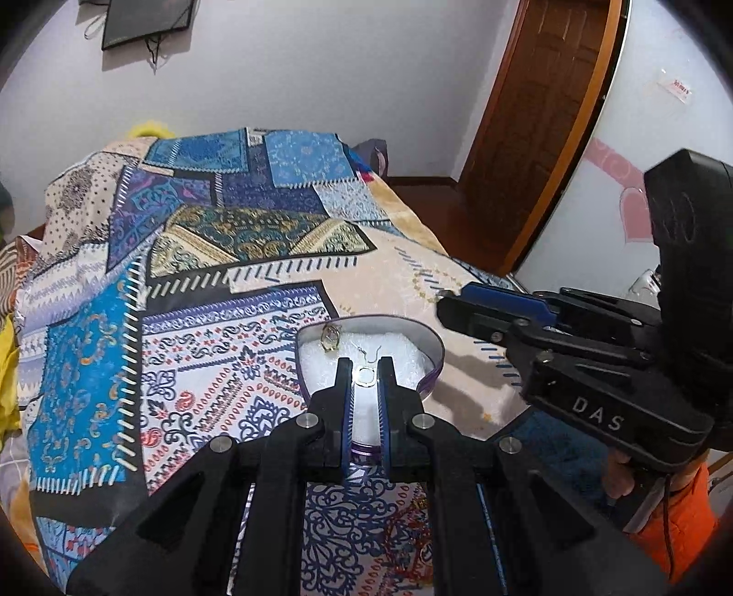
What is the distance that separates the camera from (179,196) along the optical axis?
0.38 m

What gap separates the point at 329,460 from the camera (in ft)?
0.22

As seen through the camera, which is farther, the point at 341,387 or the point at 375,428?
the point at 375,428

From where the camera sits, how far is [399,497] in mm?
137

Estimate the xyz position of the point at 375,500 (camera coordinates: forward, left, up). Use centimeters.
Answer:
(13.5, -0.5, -12.1)

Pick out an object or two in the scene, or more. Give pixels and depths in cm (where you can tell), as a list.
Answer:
- thin earring hook (371, 362)
- purple heart-shaped jewelry box (433, 342): 18.6 cm
- patchwork bedspread (220, 349): 19.3 cm

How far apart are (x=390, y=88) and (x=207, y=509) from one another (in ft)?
5.65

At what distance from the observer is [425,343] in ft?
0.62

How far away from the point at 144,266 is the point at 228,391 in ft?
0.49

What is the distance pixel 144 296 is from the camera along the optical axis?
192mm

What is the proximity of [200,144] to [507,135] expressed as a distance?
5.890 ft

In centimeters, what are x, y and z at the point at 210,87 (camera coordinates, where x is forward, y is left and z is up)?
(82.1, 67.0, 89.6)

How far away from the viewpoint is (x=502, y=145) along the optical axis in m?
1.55

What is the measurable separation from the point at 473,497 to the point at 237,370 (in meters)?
0.18

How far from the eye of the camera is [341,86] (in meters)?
1.14

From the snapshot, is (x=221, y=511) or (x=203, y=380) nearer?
(x=221, y=511)

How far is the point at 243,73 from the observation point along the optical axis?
852 mm

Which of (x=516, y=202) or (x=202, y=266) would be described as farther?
(x=516, y=202)
